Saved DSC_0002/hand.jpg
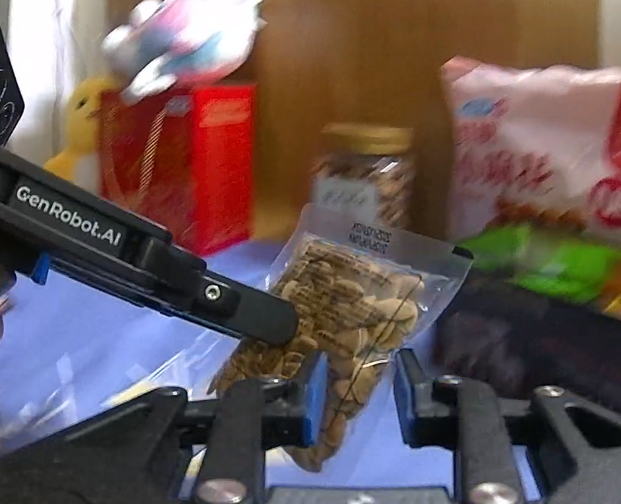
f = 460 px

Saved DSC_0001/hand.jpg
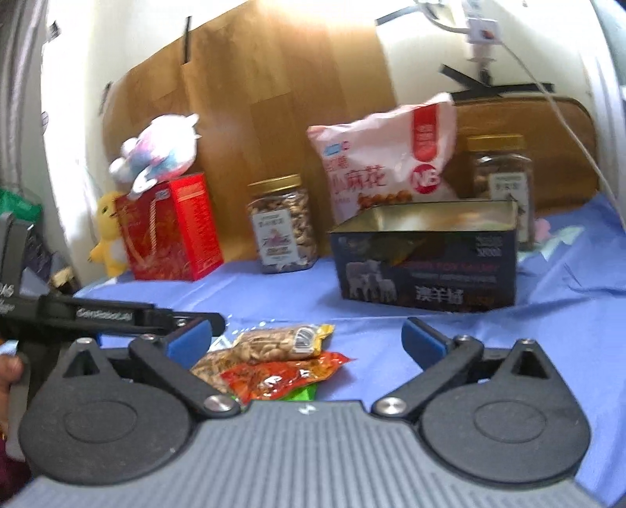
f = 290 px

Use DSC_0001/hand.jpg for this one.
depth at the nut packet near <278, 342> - 23.6 centimetres
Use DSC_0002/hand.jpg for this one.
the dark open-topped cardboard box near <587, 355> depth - 21.2 centimetres
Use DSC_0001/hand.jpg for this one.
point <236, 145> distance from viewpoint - 54.6 centimetres
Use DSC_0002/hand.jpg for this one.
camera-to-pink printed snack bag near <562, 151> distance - 33.9 centimetres
